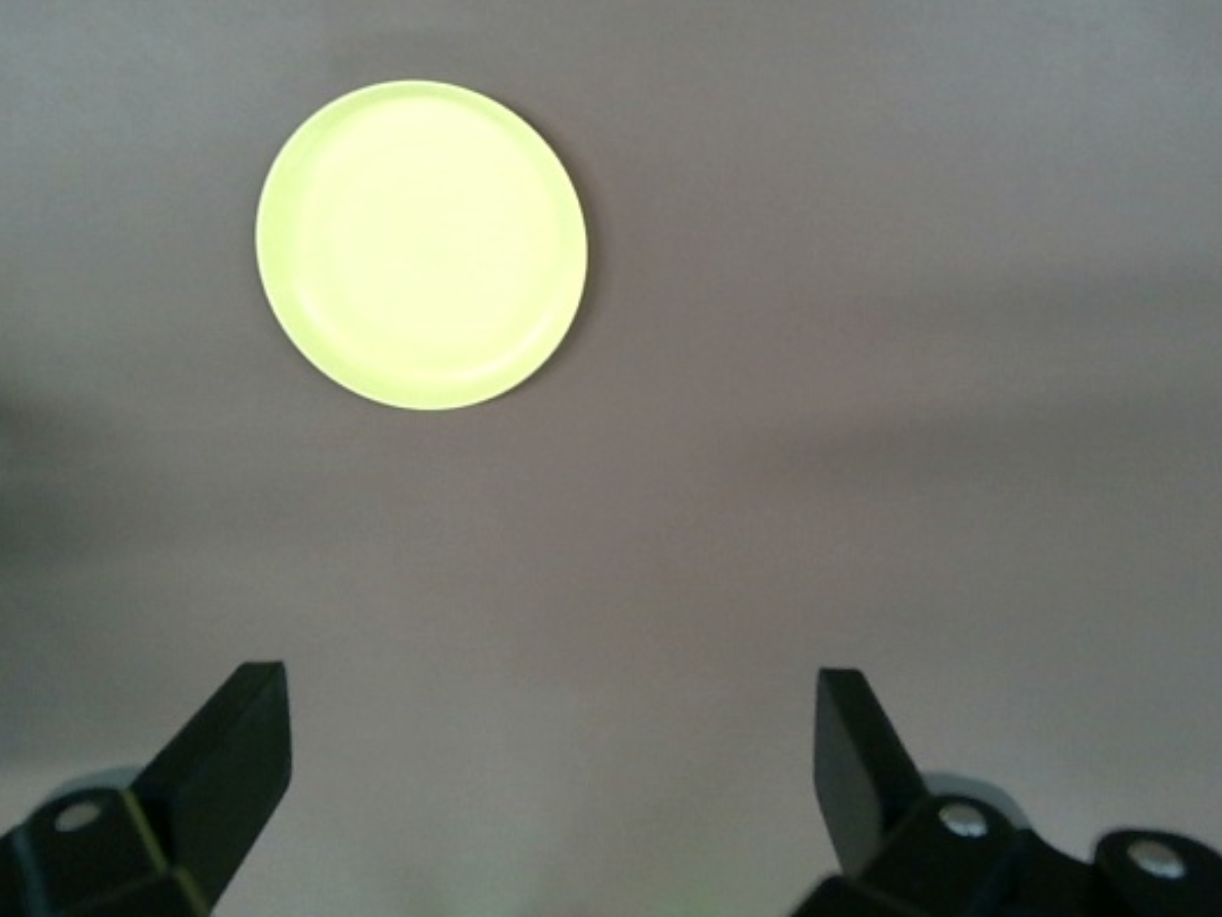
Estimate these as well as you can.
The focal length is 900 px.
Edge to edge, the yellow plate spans 0.184 m.
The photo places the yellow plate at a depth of 0.506 m.
